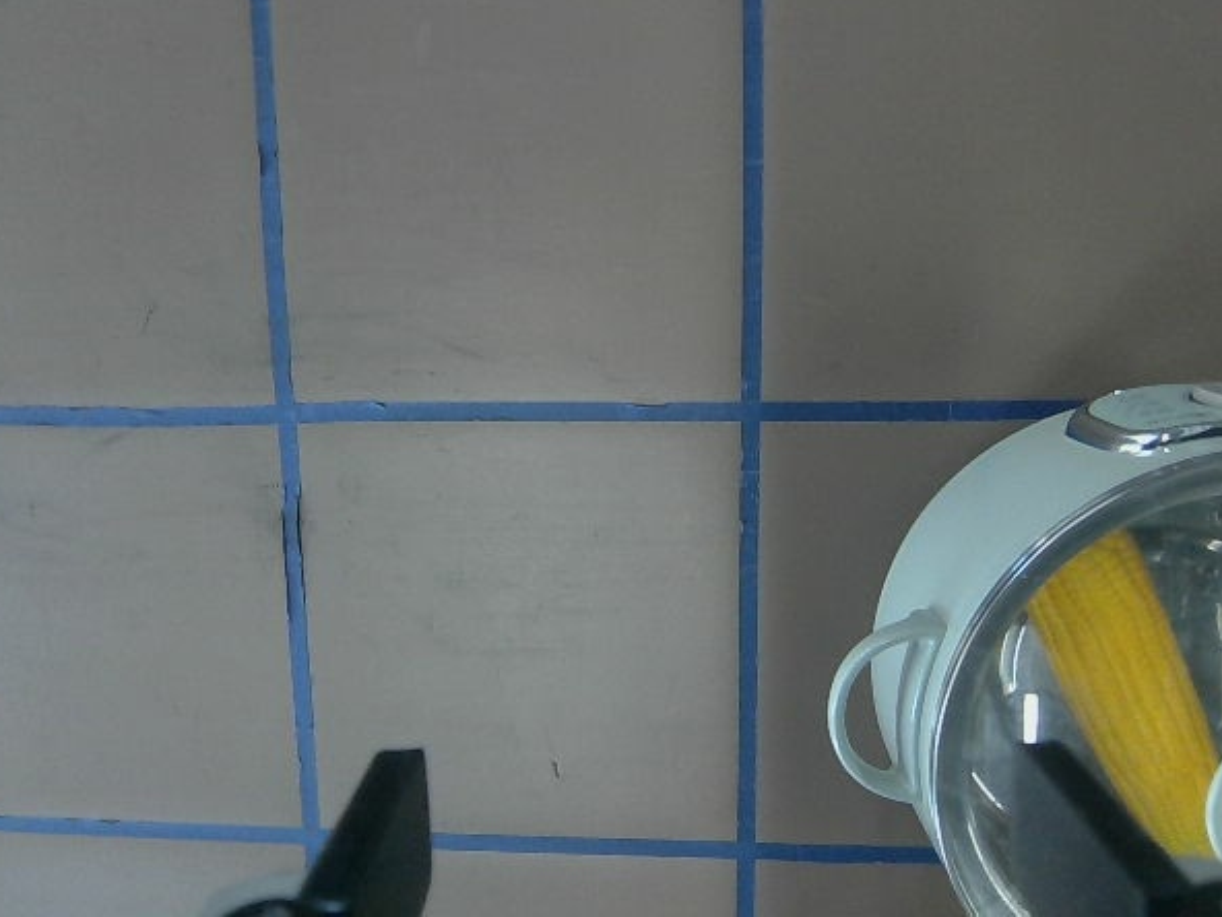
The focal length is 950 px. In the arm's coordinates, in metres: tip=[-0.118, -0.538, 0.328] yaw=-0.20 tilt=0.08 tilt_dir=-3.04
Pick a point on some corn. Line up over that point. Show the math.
Corn: at (1101, 622)
Spot straight below the gripper: (714, 454)
Offset right in the image ≈ 0.154 m
Offset up in the image ≈ -0.051 m
Image right, in the arm's axes = (cos(yaw), sin(yaw)) = (cos(-0.20), sin(-0.20)) = (0.980, -0.199)
Image up, in the arm's axes = (-sin(yaw), cos(yaw)) = (0.199, 0.980)
Move = offset right × image right + offset up × image up = 0.154 × (0.980, -0.199) + (-0.051) × (0.199, 0.980) = (0.141, -0.081) m
Goal = tip + move = (-0.118, -0.538) + (0.141, -0.081) = (0.023, -0.619) m
Length of the move = √(0.141² + (-0.081)²) = 0.163 m
Already lined up (within 0.02 m)? 0.163 ≥ 0.02, so no
